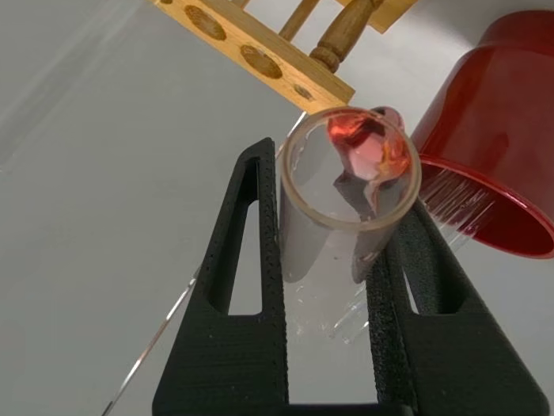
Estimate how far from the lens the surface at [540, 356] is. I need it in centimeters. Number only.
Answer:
48.4
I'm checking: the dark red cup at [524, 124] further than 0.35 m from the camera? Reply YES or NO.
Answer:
NO
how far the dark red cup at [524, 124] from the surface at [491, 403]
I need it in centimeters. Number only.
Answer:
16.2
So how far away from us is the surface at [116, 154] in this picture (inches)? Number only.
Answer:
16.1
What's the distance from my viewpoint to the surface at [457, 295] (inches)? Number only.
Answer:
3.4
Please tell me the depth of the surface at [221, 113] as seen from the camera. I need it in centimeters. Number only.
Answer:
42.5
